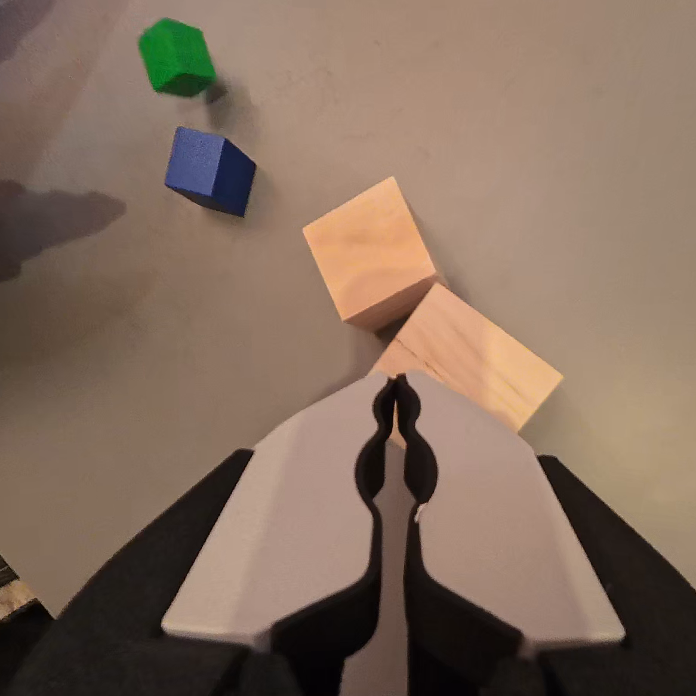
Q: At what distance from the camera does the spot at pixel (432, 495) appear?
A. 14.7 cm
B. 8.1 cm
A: B. 8.1 cm
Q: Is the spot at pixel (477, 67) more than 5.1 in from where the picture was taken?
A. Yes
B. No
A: A. Yes
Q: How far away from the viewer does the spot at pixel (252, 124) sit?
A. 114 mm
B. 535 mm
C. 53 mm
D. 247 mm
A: D. 247 mm
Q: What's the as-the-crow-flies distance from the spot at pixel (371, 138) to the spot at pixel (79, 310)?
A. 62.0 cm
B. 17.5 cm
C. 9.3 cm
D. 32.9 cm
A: B. 17.5 cm
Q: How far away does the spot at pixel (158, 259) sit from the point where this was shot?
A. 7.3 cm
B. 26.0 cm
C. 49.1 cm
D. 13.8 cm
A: B. 26.0 cm
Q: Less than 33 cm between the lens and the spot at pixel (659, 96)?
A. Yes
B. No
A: A. Yes
